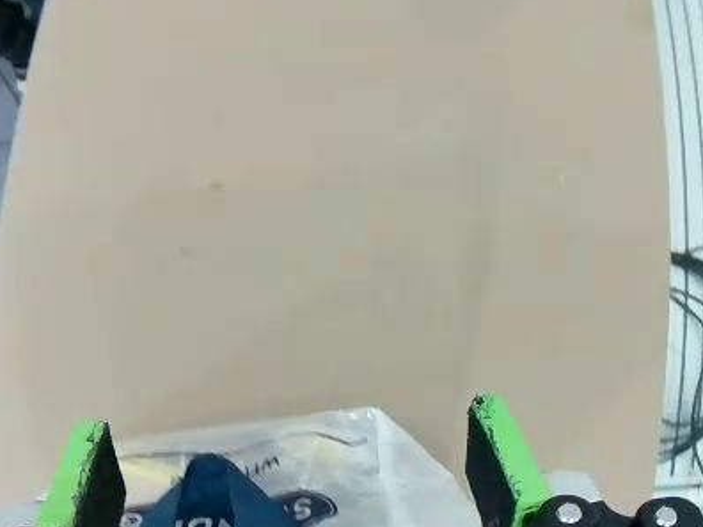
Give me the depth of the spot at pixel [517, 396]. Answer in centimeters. 51.6 cm
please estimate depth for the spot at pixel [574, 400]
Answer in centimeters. 51.9 cm
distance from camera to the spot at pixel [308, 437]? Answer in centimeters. 49.5 cm
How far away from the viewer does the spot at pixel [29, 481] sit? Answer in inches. 18.6 in
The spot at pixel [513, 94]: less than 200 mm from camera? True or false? false
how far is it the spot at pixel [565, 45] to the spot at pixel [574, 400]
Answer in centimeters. 32.7 cm
